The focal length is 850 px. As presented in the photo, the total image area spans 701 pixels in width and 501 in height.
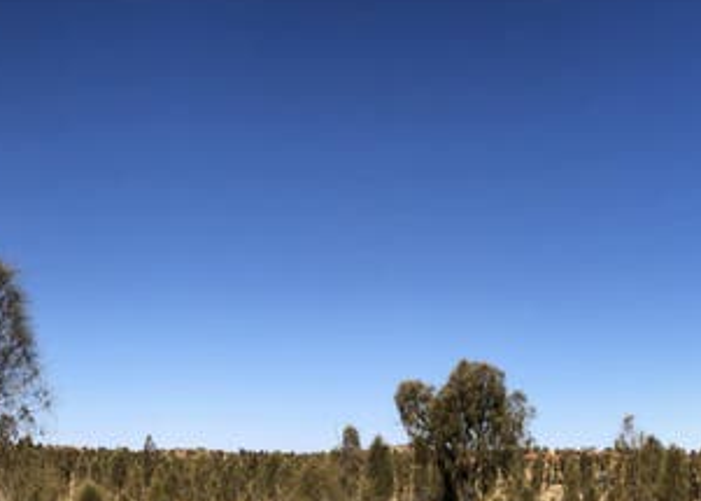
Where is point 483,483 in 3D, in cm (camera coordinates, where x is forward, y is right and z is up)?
(3062, 481, -839)

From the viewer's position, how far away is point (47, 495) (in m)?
31.0

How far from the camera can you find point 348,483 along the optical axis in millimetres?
19505

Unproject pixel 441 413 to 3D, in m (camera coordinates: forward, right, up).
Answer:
(30.66, 3.30, -5.88)

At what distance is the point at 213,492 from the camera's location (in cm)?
4879

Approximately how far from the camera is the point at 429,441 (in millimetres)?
30903

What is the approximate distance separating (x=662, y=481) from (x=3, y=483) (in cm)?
2103

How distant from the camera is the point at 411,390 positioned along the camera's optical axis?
32066 millimetres

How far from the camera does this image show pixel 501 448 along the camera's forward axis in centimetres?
3030

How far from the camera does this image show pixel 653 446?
3226 cm

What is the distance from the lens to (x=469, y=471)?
30.5 metres

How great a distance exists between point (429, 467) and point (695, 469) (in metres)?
27.3

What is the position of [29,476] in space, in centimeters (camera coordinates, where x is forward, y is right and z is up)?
(1458, -541, -382)

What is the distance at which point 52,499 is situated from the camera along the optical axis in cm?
3400

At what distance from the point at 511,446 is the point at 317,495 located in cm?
1548
